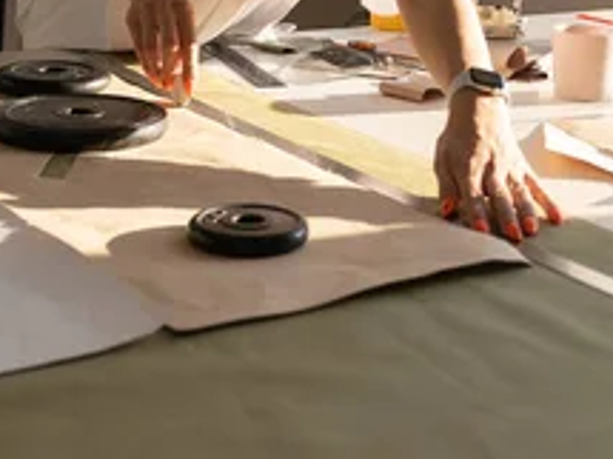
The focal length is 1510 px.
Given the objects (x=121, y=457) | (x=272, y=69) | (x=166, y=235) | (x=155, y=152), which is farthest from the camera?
(x=272, y=69)

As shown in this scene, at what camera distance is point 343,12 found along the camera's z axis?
3939 millimetres

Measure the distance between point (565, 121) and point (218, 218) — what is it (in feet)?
2.00

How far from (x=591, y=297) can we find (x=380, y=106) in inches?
24.9

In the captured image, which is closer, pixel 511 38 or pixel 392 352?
pixel 392 352

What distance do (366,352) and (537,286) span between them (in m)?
0.19

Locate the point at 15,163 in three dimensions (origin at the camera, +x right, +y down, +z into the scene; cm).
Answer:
(-25, -6, 131)

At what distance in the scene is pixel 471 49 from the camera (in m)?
1.56

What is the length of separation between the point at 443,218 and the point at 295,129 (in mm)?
306

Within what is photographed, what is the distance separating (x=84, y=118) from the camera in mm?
1391

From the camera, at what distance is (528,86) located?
1796mm

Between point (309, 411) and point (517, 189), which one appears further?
point (517, 189)

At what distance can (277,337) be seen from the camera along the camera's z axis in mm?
964

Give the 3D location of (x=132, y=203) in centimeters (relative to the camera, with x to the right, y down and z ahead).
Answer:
(-14, -2, 121)

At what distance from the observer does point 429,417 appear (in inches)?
33.8

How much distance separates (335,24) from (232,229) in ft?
9.30

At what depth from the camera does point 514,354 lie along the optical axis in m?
0.96

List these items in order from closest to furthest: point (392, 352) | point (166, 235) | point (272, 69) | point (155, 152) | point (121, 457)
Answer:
point (121, 457) < point (392, 352) < point (166, 235) < point (155, 152) < point (272, 69)

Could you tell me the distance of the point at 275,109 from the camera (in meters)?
1.61

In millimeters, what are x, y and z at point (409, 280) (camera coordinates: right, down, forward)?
(71, 36, 1070)

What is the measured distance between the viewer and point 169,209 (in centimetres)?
120

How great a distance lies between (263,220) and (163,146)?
0.28m

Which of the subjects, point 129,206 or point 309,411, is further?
point 129,206
